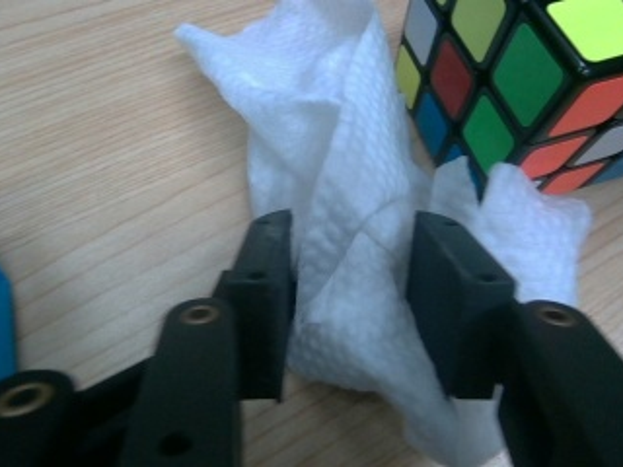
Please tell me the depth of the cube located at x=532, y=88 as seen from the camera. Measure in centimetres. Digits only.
8.1
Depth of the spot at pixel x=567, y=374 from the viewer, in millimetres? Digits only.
52
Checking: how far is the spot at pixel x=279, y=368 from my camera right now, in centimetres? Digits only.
7.1
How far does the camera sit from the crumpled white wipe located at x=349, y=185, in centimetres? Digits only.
8.9
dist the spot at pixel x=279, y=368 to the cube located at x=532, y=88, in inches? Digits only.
2.8
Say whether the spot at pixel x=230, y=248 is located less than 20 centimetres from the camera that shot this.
Yes.
